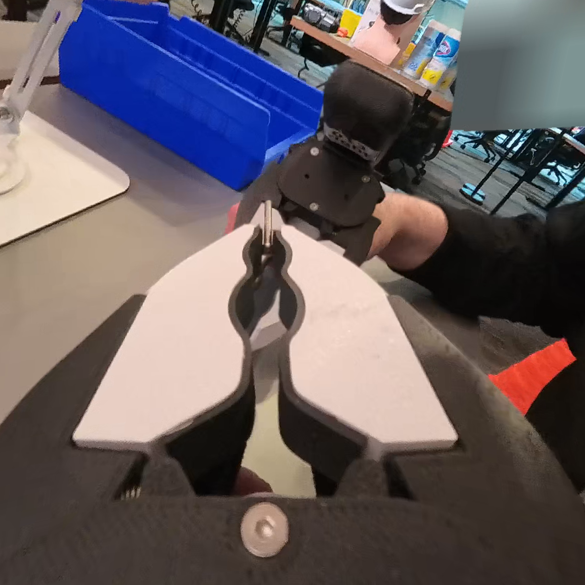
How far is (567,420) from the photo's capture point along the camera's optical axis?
0.917ft

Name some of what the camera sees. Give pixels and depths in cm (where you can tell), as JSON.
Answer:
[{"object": "blue bin", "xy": [186, 93], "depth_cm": 38.6}, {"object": "slim metal screw", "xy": [267, 223]}]

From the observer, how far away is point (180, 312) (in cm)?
8.8

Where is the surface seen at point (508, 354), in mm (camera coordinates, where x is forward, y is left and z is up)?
(1888, -986, -266)

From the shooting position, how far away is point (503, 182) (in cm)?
463.1

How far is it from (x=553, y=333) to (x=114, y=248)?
44.5 centimetres

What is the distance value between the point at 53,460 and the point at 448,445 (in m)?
0.063

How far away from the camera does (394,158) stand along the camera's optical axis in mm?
2373

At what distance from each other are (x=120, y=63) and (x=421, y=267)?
15.21 inches

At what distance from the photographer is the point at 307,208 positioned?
257 mm

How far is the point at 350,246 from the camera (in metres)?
0.259

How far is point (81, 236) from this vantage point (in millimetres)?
287

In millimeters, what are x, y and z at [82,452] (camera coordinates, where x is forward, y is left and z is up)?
(62, 33, -25)

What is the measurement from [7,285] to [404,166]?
257.1 centimetres

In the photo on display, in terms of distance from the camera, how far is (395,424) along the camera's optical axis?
0.069 meters
